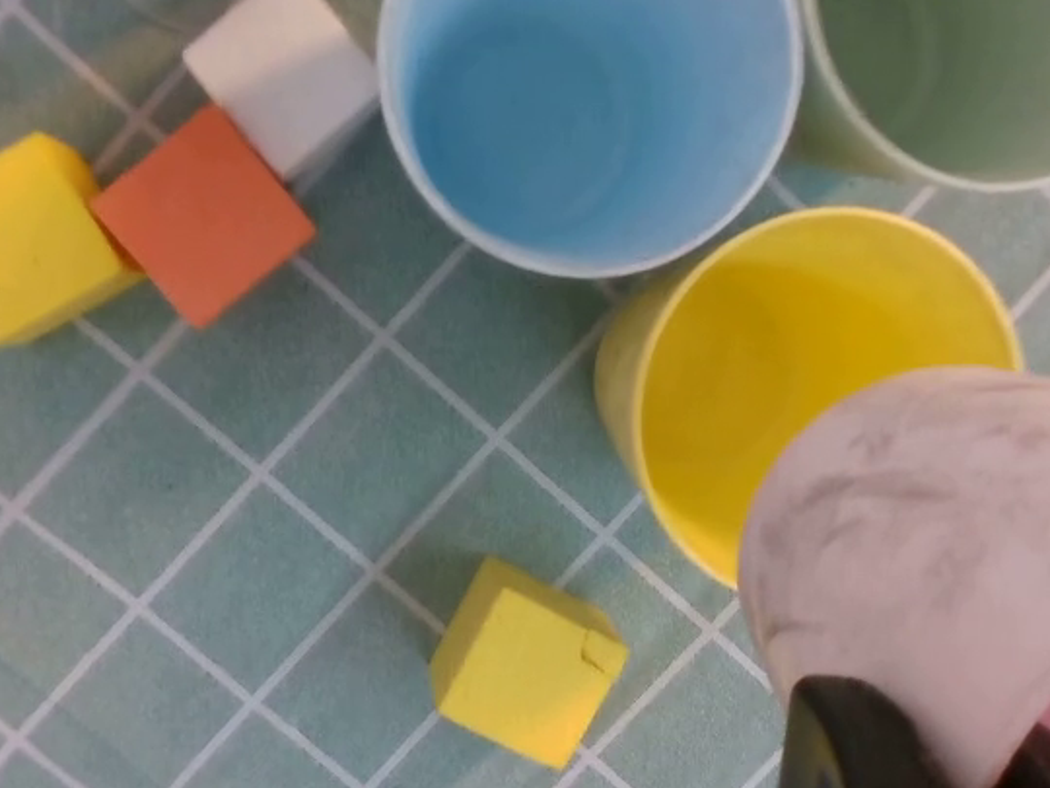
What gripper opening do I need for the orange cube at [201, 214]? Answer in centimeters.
4cm
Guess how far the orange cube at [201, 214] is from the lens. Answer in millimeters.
263mm
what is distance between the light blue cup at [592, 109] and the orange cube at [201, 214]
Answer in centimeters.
10cm
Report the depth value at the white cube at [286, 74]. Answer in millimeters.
268mm
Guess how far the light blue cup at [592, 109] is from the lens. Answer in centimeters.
30cm
